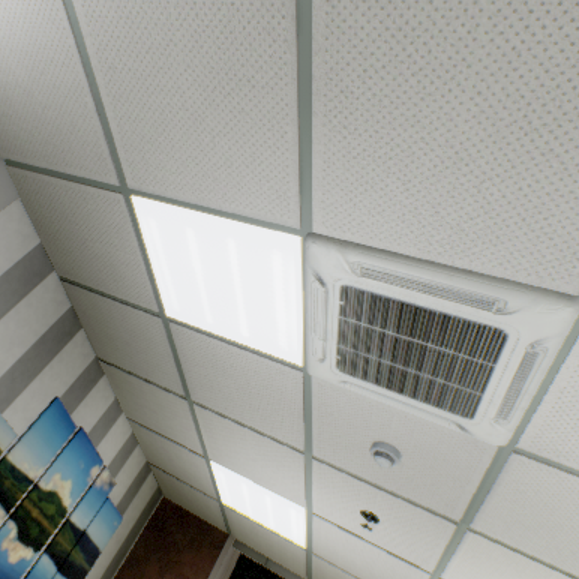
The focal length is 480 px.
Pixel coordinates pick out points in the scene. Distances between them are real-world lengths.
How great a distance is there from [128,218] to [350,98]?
1.46 m

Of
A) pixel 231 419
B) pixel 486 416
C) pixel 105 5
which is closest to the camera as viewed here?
pixel 105 5

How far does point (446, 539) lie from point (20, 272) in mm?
3348

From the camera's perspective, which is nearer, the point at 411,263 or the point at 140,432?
the point at 411,263

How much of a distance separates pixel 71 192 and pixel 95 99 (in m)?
0.73

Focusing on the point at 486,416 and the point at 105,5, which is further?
the point at 486,416

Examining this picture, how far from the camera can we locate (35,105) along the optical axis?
7.22 feet

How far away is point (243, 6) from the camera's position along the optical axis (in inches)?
58.7

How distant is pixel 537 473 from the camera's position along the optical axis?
8.41ft

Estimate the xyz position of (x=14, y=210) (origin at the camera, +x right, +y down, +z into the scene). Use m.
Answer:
(-1.80, -0.51, 2.87)

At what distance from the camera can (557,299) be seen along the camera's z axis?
1804 millimetres

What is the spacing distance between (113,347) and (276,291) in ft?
6.52

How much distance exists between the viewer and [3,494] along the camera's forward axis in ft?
11.5

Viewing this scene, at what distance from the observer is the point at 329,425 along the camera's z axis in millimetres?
3119

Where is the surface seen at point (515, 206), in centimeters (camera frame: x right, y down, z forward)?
(70, -27, 164)

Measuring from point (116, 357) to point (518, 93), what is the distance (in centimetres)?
345

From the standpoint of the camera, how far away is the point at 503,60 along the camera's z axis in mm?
1354

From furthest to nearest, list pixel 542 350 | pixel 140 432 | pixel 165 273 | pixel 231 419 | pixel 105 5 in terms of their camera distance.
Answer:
pixel 140 432, pixel 231 419, pixel 165 273, pixel 542 350, pixel 105 5

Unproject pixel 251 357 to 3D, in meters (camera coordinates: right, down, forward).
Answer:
(-0.26, 0.41, 2.97)

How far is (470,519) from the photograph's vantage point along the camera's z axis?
10.4ft

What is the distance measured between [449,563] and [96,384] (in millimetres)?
3063

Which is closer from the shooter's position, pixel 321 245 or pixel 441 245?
pixel 441 245

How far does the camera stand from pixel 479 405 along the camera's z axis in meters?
2.31
